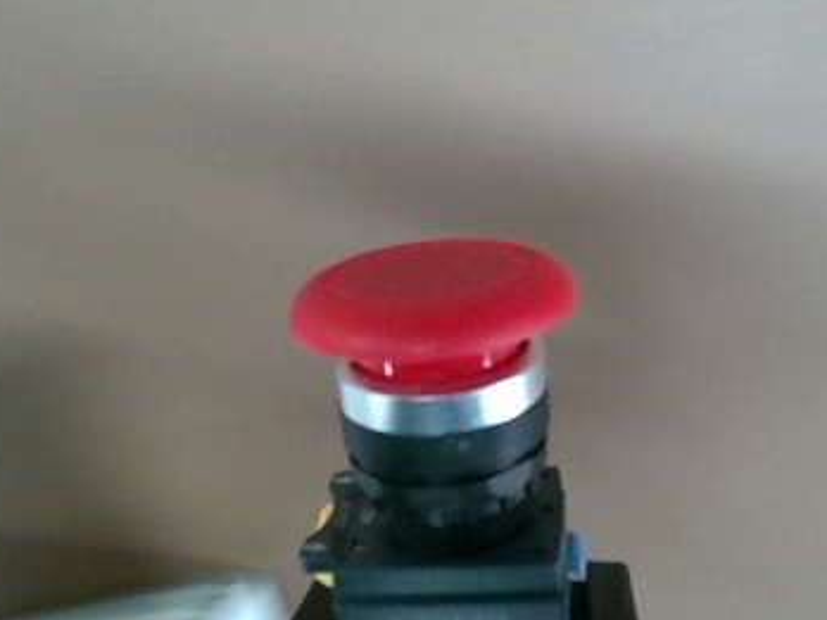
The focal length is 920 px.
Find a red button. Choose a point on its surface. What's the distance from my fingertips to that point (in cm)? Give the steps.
Where the fingertips would meet: at (480, 618), depth ≈ 16.4 cm
Red button: at (436, 300), depth ≈ 12.9 cm
Ahead = object depth - fingertip depth = 12.9 - 16.4 = -3.5 cm
Right of the fingertips ≈ -0.4 cm
Down from the fingertips ≈ -5.7 cm
Straight-line distance = √(ahead² + right² + down²) = √((-3.5)² + (-0.4)² + (-5.7)²) = 6.7 cm
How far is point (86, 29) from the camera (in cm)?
36.7
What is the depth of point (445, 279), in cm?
13.6
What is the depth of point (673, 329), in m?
0.362
